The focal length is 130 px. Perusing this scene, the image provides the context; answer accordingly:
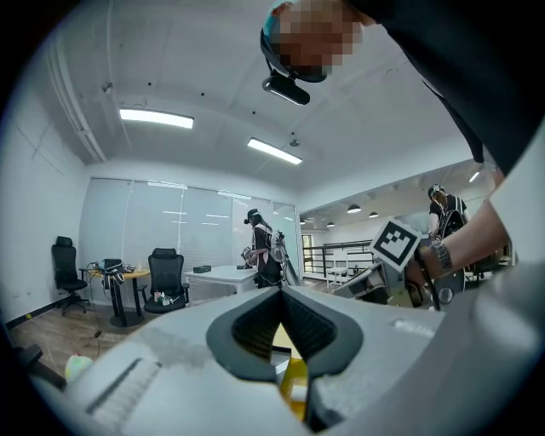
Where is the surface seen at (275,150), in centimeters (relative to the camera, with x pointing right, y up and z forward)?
(1.4, 122.5, 207.0)

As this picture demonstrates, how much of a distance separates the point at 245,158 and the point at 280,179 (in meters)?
1.14

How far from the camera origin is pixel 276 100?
1.84 m

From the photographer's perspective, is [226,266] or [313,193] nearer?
[226,266]

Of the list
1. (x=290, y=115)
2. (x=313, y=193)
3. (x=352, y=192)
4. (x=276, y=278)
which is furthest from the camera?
(x=313, y=193)

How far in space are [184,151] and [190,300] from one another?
9.181 ft

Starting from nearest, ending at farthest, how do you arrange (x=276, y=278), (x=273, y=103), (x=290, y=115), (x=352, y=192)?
(x=276, y=278) < (x=273, y=103) < (x=290, y=115) < (x=352, y=192)

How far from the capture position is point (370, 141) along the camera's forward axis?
84.96 inches

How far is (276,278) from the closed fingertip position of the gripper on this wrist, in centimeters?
144.5

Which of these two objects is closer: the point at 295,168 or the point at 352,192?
the point at 352,192

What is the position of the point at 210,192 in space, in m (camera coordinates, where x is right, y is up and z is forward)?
(-1.317, 0.569, 2.452)

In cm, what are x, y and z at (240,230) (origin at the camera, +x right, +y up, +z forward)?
(-73.3, -21.4, 269.5)

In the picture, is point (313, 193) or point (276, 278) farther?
point (313, 193)

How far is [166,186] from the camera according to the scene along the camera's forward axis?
195.4 cm

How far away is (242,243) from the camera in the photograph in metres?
2.66

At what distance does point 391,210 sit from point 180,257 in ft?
21.18

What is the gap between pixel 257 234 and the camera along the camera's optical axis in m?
1.50

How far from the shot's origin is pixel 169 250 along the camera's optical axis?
4.671 ft

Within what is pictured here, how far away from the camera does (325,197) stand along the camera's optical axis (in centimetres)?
312.1

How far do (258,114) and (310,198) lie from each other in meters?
2.45

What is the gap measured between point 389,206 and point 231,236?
5.65m

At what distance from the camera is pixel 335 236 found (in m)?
5.03

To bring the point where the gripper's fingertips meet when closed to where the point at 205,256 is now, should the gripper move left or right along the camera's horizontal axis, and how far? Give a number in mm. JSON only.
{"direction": "left", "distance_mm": 1302}

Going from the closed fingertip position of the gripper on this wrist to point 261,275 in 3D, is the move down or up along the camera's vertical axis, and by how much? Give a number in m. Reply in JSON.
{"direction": "down", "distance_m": 0.590}

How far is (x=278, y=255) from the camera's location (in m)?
1.45

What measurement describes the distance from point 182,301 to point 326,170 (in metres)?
3.88

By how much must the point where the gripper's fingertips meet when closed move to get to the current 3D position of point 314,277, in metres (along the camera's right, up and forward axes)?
(1.092, -1.514, 3.172)
